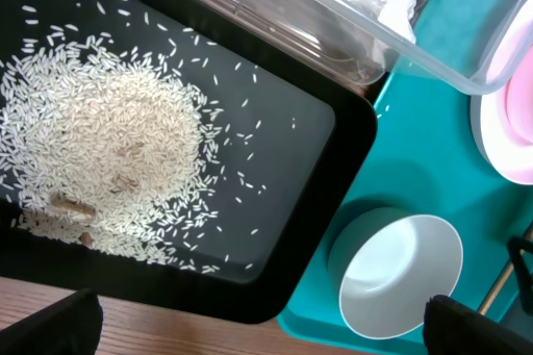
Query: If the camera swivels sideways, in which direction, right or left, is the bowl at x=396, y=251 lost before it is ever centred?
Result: left
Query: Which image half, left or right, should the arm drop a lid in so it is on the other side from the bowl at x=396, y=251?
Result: left
